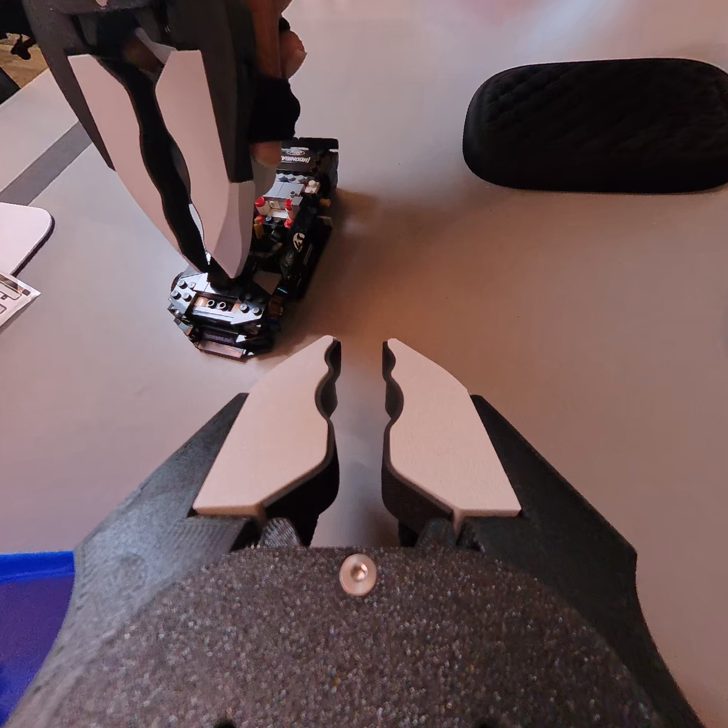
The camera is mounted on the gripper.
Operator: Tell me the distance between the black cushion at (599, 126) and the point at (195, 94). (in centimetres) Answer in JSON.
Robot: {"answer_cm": 25.4}
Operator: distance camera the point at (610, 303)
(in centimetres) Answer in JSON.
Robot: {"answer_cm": 18.1}
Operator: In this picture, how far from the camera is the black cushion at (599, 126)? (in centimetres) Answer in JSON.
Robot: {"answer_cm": 21.1}
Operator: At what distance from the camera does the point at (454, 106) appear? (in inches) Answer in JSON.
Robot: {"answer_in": 10.7}
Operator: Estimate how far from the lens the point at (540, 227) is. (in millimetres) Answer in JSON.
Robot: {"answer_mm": 208}
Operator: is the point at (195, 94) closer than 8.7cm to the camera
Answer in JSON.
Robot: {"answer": false}
